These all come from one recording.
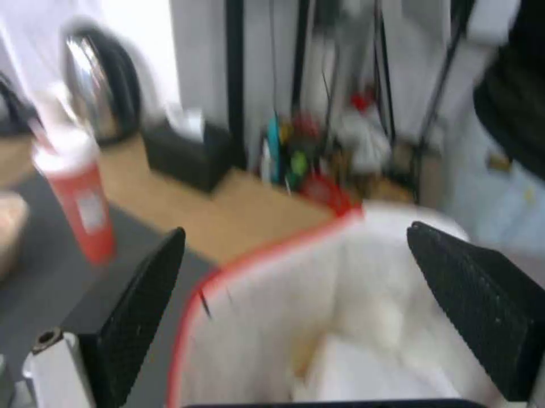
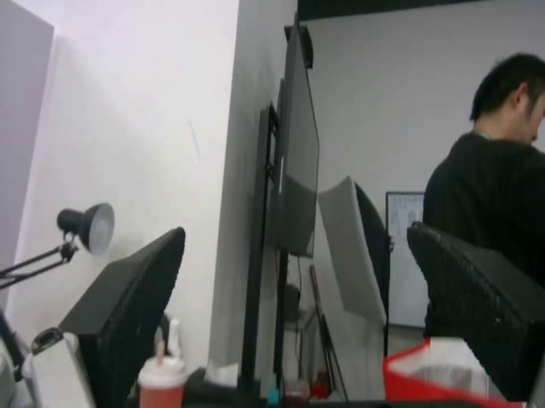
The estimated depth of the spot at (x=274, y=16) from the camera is 1425 mm.
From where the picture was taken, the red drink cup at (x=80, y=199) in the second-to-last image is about 467 mm away.
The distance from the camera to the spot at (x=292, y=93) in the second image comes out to 898 mm.
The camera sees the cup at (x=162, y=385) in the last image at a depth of 491 mm.
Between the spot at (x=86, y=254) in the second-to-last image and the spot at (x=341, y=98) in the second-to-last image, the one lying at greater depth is the spot at (x=341, y=98) in the second-to-last image.
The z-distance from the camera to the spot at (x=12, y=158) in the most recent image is 1059 mm.
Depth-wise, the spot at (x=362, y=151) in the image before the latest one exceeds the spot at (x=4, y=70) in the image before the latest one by 801 mm.
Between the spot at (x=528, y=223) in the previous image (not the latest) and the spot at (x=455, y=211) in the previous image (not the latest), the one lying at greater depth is the spot at (x=455, y=211) in the previous image (not the latest).
